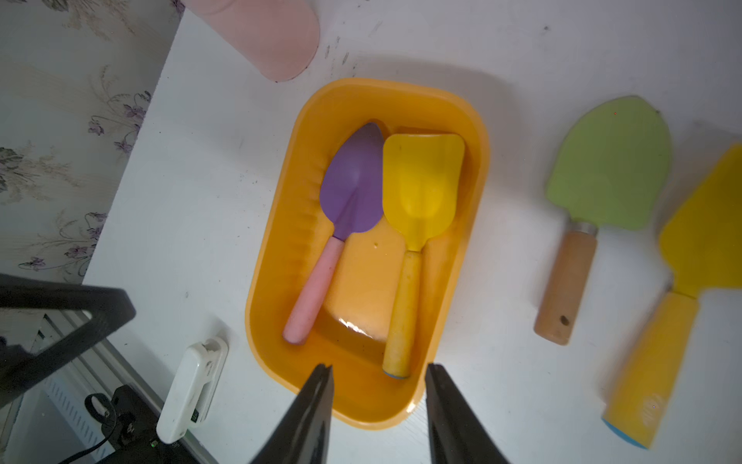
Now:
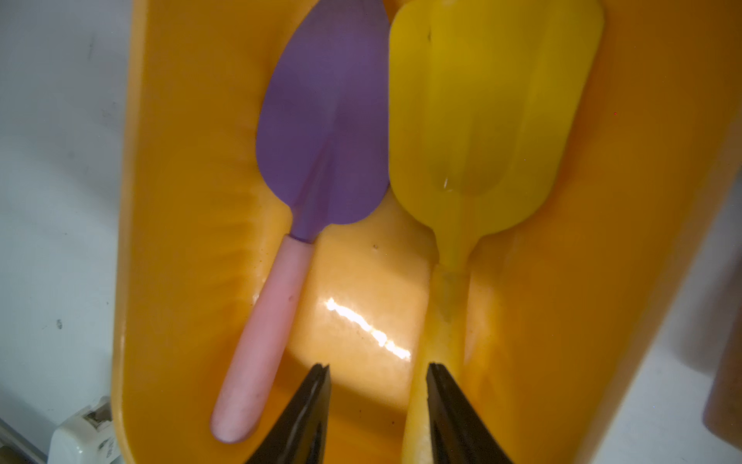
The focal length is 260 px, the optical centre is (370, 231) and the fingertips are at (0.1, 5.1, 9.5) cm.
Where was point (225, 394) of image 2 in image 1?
[292, 316]
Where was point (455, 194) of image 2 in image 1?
[414, 218]
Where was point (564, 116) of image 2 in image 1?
[454, 185]
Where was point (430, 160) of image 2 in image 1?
[402, 201]
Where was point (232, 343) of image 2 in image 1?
[295, 294]
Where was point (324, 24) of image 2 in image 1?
[355, 141]
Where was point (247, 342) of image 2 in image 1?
[307, 288]
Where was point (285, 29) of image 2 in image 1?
[337, 143]
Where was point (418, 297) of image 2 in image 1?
[396, 270]
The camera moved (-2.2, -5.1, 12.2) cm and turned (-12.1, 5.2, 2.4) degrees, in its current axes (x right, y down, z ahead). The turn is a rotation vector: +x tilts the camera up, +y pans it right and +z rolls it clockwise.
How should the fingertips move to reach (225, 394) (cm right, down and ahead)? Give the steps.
Same point in image 1: (292, 316)
Lens distortion: small
With the camera's turn undone = (292, 316) rotated by (12.1, -5.2, -2.4) degrees = (272, 264)
Disparity in y = 264 - 394 = -130 px
Pixels from centre = 264 - 231 = 33 px
Depth = (focal length * move down - pixels from centre * move ahead) / disparity = (260 * (-5.1) - 33 * 12.2) / (-130) = (-1326 - 402.6) / (-130) = -1728.6 / (-130) = 13.3 cm
Right of the camera ≈ -7.5 cm
Down from the camera ≈ 7.8 cm
Offset = (right, down, depth) - fingertips = (-7.5, 7.8, 13.3) - (0.1, 5.1, 9.5) = (-7.6, 2.7, 3.8) cm
If I closed now, would that point be between the fingertips? no
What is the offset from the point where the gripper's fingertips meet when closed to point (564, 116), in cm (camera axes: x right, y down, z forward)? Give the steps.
Same point in image 1: (454, 185)
Lens distortion: small
With the camera's turn undone = (454, 185) rotated by (12.1, -5.2, -2.4) degrees = (430, 124)
Disparity in x = 430 - 564 = -134 px
Pixels from centre = 430 - 370 = 60 px
Depth = (focal length * move right - pixels from centre * move ahead) / disparity = (260 * (-2.2) - 60 * 12.2) / (-134) = (-572 - 732) / (-134) = -1304 / (-134) = 9.7 cm
Right of the camera ≈ 7.3 cm
Down from the camera ≈ -4.0 cm
Offset = (right, down, depth) - fingertips = (7.3, -4.0, 9.7) - (0.1, 5.1, 9.5) = (7.2, -9.1, 0.2) cm
If I closed now, would that point be between the fingertips? no
